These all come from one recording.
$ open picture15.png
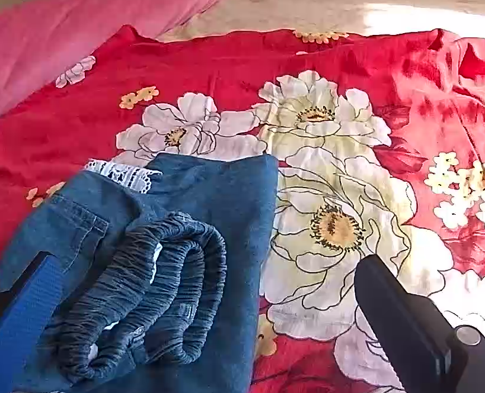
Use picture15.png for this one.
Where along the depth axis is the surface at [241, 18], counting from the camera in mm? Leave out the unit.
741

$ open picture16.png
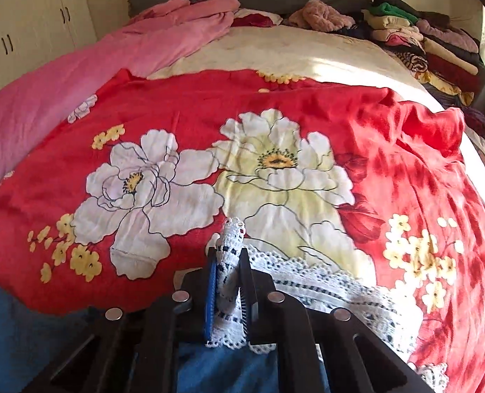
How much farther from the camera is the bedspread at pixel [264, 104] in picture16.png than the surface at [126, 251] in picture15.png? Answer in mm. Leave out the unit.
48

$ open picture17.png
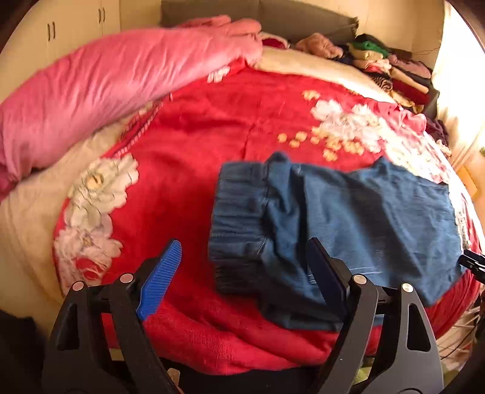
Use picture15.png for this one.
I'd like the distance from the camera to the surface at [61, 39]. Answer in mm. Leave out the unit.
560

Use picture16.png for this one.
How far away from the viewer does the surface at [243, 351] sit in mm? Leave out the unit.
102

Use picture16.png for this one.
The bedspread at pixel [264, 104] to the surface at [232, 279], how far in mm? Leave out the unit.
219

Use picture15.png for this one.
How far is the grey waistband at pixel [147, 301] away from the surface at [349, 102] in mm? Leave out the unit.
302

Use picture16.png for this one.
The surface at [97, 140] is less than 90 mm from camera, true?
No.

